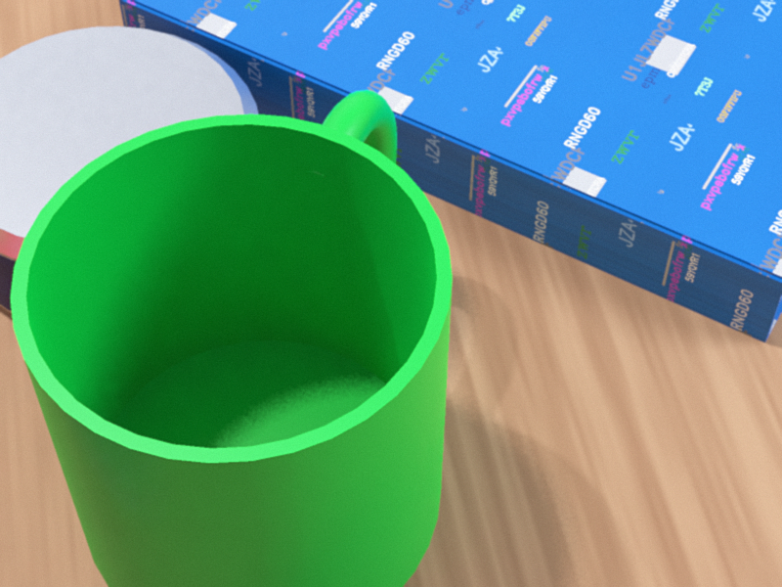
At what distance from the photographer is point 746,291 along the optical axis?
375 mm

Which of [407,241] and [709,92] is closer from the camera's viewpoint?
[407,241]

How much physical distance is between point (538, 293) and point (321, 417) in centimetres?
7.0

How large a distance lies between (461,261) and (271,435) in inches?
2.97

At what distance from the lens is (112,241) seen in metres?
0.328

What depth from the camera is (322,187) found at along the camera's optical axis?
1.079 feet

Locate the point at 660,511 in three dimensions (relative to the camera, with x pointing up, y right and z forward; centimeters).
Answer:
(-5.2, 6.4, 35.6)

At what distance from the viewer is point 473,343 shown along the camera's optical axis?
1.265 feet

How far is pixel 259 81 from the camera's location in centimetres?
42.1

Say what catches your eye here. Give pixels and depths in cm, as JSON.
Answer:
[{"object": "mug", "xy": [244, 346], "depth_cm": 38.0}]

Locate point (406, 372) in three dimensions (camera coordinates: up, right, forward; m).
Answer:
(-0.015, 0.003, 0.279)

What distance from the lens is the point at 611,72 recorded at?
1.341 feet

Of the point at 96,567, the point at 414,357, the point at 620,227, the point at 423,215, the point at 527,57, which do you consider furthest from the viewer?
the point at 527,57

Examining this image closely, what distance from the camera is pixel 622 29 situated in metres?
0.419

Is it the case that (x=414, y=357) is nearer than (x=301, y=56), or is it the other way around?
(x=414, y=357)

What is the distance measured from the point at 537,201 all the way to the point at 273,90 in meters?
0.084

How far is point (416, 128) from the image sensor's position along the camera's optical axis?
398 mm

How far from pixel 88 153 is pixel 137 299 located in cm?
5.1
